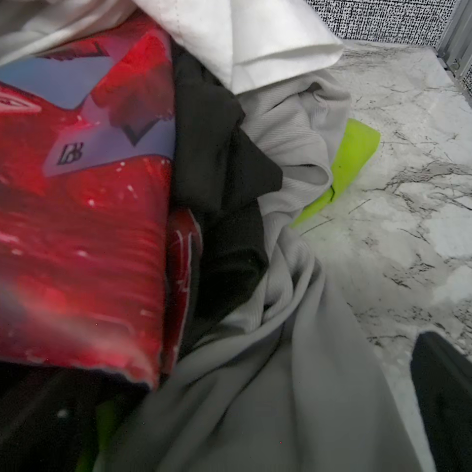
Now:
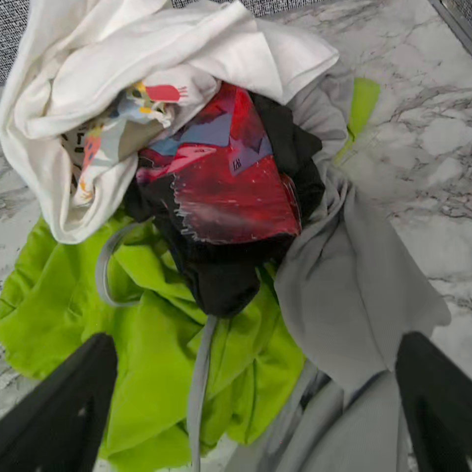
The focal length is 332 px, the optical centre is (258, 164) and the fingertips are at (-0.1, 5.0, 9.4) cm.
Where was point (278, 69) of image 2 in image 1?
[235, 23]
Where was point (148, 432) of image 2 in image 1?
out of view
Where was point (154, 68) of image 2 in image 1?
out of view
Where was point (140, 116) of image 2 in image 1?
out of view
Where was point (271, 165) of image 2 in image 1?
[154, 178]
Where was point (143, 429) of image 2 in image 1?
out of view
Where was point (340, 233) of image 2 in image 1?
[277, 372]
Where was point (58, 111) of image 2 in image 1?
out of view
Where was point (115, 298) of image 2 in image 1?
out of view
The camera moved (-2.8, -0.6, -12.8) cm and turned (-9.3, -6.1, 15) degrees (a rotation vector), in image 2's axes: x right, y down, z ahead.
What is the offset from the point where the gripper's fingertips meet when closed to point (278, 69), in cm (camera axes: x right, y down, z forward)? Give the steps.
Same point in image 1: (235, 23)
Lens distortion: small
Without the rotation = (235, 23) rotated by (9.3, 6.1, -15) degrees = (224, -37)
Shift in y = -37 − 69 = -106 px
Pixels from centre = -37 − 164 = -201 px
Depth = (focal length × move down − pixels from centre × move ahead) / shift = (332 × (-0.6) − (-201) × (-12.8)) / (-106) = (-199.2 − 2572.8) / (-106) = -2772 / (-106) = 26.2 cm
Right of the camera ≈ 1.7 cm
Down from the camera ≈ -7.0 cm
Offset = (right, down, depth) − fingertips = (1.7, -7.0, 26.2) − (-0.1, 5.0, 9.4) = (1.8, -12.0, 16.8) cm
Is that point where the fingertips would close? no
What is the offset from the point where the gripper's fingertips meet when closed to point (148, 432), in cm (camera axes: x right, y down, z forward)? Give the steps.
Same point in image 1: out of view, so can't triangulate
Depth by eye ≈ 19.8 cm
Right of the camera ≈ -6.5 cm
Down from the camera ≈ 15.0 cm
Offset = (right, down, depth) − fingertips = (-6.5, 15.0, 19.8) − (-0.1, 5.0, 9.4) = (-6.4, 10.0, 10.4) cm
Is that point where the fingertips would close? no
